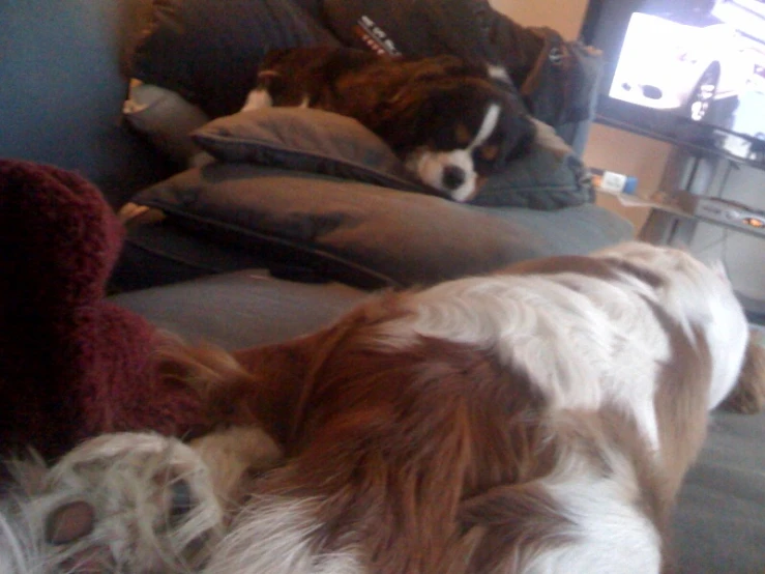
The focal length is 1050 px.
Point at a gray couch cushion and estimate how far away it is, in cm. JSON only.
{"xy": [365, 225], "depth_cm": 106.6}
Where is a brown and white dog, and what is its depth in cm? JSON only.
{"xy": [409, 109], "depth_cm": 143.1}
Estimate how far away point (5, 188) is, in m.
0.65
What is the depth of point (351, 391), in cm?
68.7
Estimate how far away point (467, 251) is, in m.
1.05
